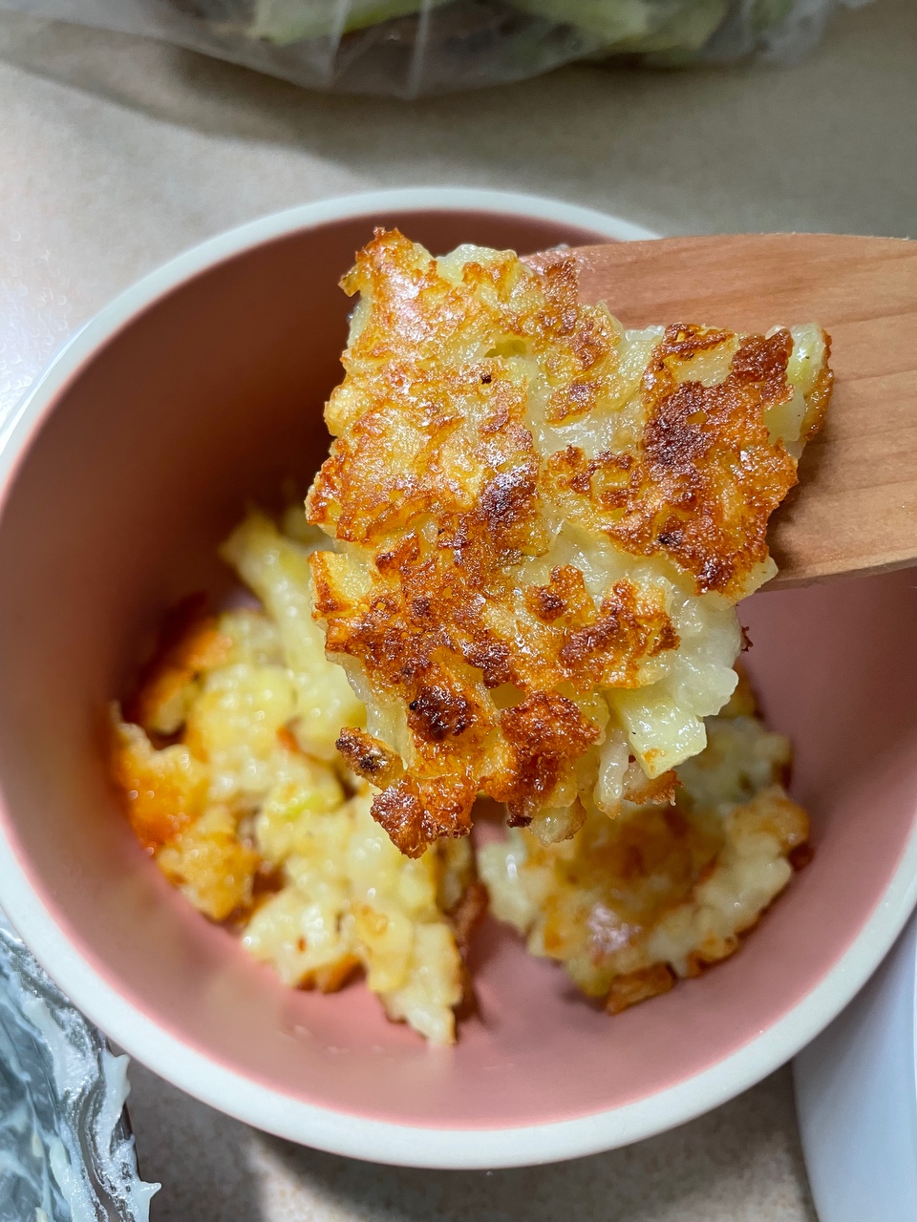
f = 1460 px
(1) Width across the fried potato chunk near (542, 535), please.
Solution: 6.0 cm
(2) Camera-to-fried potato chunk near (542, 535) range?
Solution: 18.8 cm
